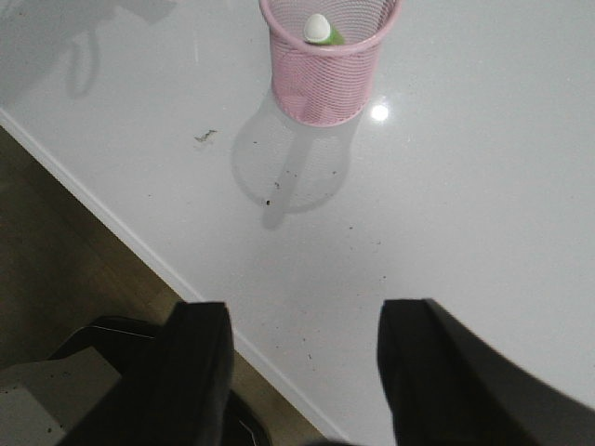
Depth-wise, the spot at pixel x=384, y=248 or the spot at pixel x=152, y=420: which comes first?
The spot at pixel x=152, y=420, by the look of it.
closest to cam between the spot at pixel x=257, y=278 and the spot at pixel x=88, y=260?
Looks like the spot at pixel x=257, y=278.
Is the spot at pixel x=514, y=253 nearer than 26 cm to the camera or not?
No
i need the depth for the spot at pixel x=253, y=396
The depth is 102.9 cm.
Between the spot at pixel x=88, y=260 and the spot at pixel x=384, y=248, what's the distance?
I get 99.9 cm.
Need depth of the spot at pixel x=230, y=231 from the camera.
The camera is 34.1 cm from the spot at pixel x=230, y=231.
